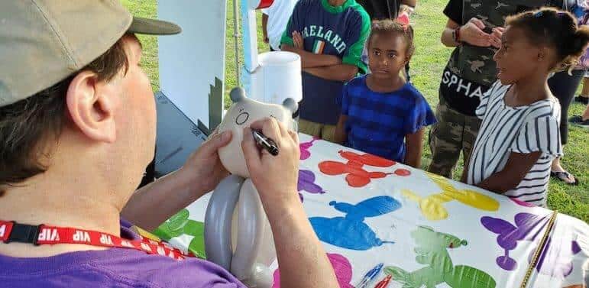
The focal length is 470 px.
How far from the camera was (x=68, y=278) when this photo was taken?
426mm

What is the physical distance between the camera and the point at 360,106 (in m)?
1.75

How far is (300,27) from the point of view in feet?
7.09

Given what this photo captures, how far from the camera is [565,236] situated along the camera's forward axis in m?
1.15

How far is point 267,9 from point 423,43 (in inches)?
115

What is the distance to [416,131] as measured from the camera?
5.54 ft

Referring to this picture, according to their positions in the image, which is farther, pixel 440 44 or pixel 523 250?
pixel 440 44

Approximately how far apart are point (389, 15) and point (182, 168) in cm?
194

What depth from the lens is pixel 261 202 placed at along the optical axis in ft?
2.23

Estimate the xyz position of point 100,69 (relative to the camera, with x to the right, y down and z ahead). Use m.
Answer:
(-0.19, -0.07, 0.47)

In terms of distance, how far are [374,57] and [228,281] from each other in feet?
4.34

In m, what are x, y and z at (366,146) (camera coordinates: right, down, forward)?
(0.26, 0.01, 1.74)

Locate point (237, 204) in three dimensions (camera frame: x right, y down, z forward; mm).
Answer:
(-89, 95, 745)

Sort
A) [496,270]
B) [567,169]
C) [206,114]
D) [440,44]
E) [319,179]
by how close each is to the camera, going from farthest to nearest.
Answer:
[440,44] > [567,169] > [206,114] > [319,179] > [496,270]

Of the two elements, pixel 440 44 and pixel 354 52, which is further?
pixel 440 44

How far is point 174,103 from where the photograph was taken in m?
2.51

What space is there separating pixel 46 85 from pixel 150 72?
3994 millimetres

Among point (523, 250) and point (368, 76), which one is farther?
point (368, 76)

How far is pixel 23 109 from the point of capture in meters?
0.43

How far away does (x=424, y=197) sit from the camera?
1.28 m

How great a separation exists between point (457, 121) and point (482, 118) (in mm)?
245

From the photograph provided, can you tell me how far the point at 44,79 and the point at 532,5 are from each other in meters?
1.69

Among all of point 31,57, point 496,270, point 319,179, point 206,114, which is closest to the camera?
point 31,57
